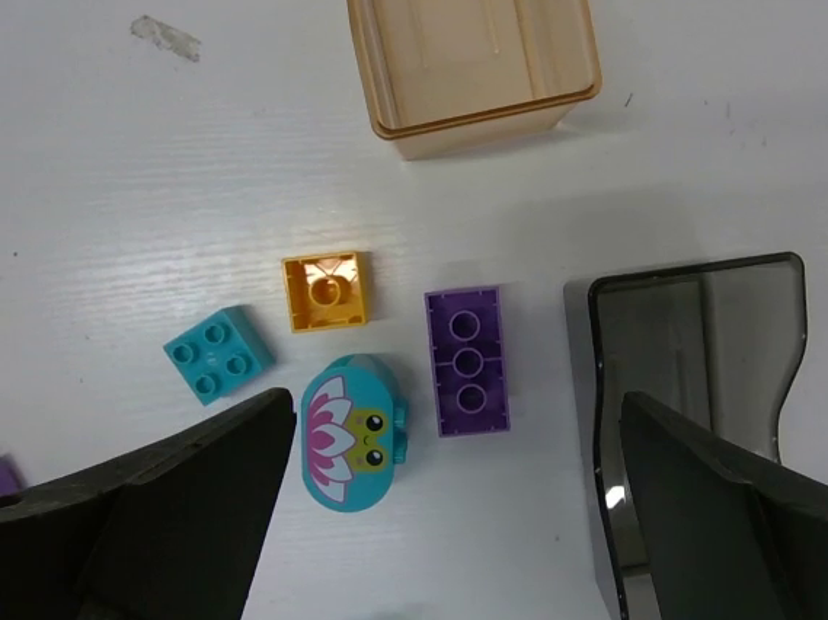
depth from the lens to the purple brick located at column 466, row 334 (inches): 9.7
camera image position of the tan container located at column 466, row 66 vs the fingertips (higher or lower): higher
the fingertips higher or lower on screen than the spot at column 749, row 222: lower
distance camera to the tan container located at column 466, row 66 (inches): 9.9
